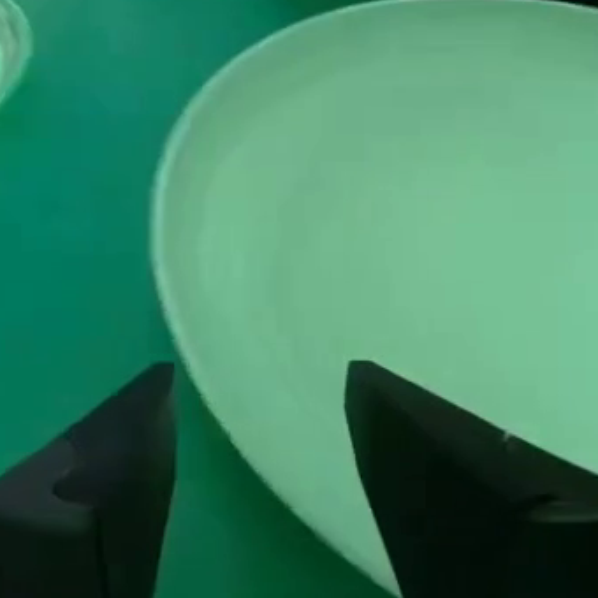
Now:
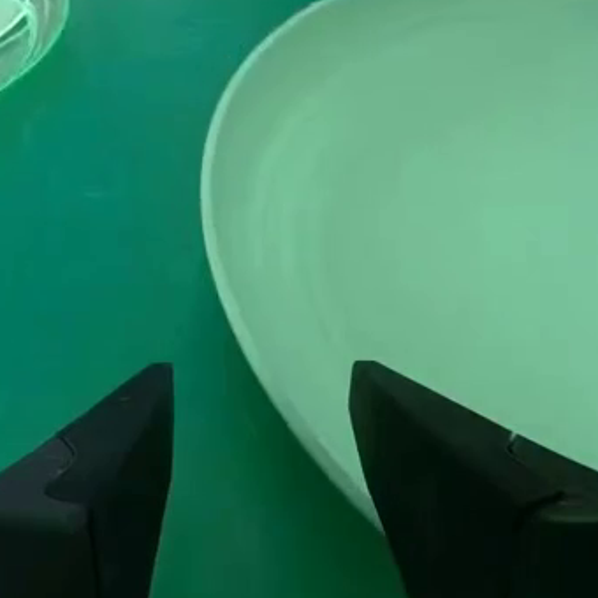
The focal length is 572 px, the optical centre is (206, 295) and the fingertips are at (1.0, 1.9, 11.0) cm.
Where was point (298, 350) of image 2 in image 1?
[245, 374]
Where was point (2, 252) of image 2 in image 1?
out of view
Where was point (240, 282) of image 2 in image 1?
[189, 302]
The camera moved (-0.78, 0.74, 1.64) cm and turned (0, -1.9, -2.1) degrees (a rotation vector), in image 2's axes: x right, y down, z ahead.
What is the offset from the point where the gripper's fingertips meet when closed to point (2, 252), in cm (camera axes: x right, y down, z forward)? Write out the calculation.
In image 1: out of view, so can't triangulate
Estimated depth ~ 18.9 cm
Right of the camera = (x - centre x) * depth / focal length = (2 - 206) * 18.9 / 572 = -6.7 cm
Down from the camera = (y - centre y) * depth / focal length = (252 - 295) * 18.9 / 572 = -1.4 cm
Offset = (right, down, depth) - fingertips = (-6.7, -1.4, 18.9) - (1.0, 1.9, 11.0) = (-7.7, -3.3, 7.9) cm
Between the fingers? no
